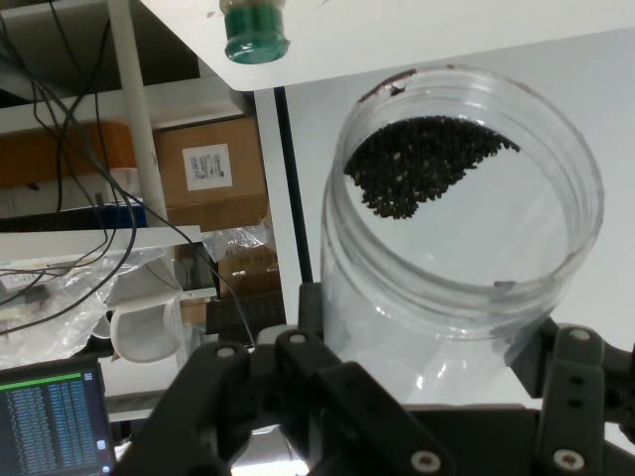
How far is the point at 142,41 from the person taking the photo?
1.339 meters

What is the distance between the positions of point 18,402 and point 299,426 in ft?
3.036

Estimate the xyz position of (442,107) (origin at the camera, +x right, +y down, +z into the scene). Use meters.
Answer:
(0.035, -0.037, 0.173)

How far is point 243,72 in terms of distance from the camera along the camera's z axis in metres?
0.727

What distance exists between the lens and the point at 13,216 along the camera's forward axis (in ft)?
4.046

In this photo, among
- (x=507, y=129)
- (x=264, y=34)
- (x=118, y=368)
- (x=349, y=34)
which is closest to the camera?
(x=507, y=129)

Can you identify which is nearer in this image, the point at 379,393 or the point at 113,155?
the point at 379,393

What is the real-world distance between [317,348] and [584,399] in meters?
0.057

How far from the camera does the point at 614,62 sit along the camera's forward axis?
967 millimetres

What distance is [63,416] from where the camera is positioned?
92.8 centimetres

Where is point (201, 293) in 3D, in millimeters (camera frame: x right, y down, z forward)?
(-485, 233, 2503)

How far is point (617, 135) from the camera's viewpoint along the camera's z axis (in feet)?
3.229

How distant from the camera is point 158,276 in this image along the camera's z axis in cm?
209.1

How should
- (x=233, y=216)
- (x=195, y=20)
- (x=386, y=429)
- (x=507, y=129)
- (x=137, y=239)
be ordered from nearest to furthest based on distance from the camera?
(x=386, y=429) < (x=507, y=129) < (x=195, y=20) < (x=137, y=239) < (x=233, y=216)

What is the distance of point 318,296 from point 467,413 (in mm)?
73

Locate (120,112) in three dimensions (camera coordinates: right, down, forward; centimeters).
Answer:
(-37.9, -24.0, 115.9)

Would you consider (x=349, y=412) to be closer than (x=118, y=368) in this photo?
Yes

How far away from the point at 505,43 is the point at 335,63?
0.220m

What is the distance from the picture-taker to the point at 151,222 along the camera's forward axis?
3.721 ft

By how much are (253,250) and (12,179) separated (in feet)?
2.081

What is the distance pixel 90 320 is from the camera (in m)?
1.657

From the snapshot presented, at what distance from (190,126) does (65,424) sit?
25.44 inches

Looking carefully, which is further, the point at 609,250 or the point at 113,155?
the point at 113,155
